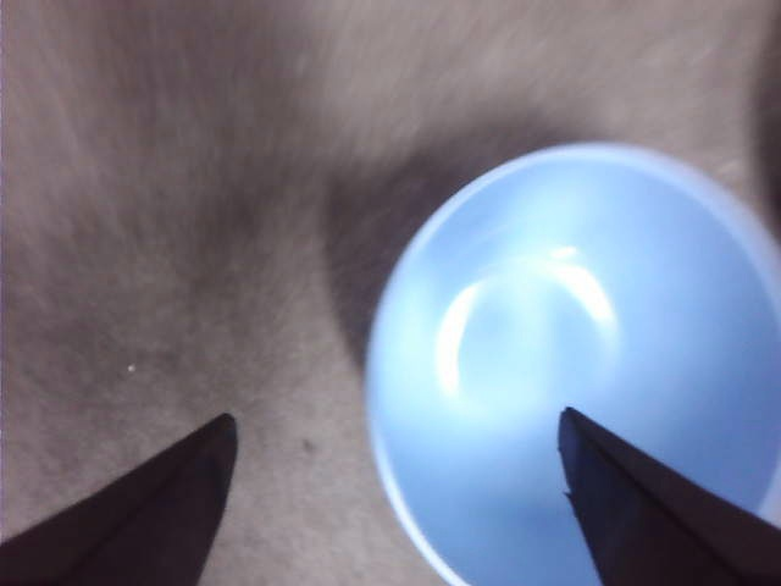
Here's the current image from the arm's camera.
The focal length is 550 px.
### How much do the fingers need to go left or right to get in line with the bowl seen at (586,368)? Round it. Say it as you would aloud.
Seven centimetres right

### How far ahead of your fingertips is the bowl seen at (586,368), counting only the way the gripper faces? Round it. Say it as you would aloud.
Eight centimetres

